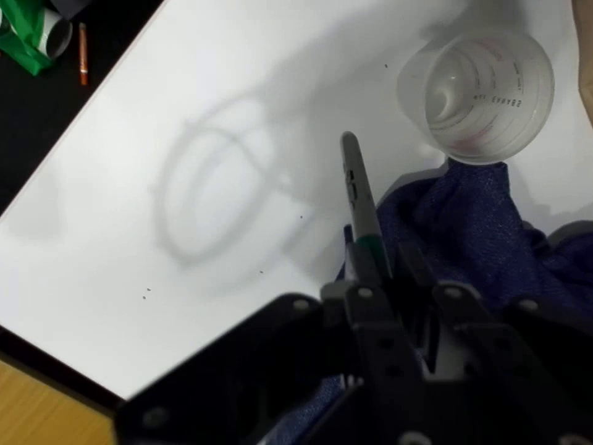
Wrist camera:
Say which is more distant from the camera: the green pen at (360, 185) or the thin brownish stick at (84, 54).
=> the thin brownish stick
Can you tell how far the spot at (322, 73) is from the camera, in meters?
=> 0.400 m
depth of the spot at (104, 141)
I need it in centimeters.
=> 40.5 cm
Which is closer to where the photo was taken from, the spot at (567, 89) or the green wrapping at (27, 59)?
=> the spot at (567, 89)
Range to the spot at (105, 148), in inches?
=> 16.0 in
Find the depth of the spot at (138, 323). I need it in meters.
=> 0.470 m
